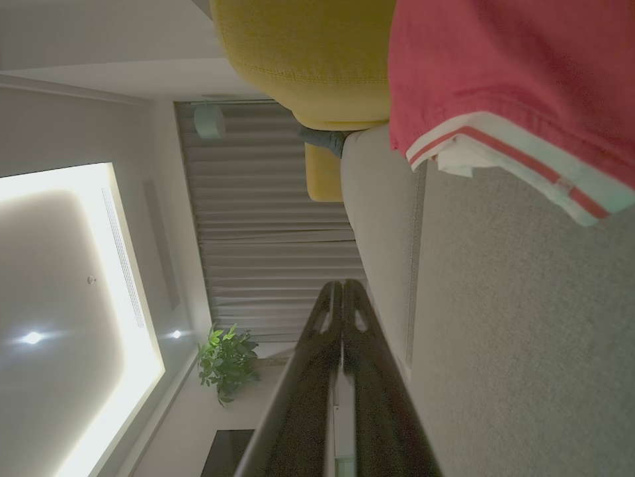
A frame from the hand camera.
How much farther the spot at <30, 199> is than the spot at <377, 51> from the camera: 178 centimeters.
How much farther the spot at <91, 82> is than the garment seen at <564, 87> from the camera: 220 centimeters.
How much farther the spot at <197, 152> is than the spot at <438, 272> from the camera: 338 centimeters.
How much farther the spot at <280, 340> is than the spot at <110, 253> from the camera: 137 centimeters.
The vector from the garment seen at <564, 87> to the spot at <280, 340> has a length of 457 centimeters.
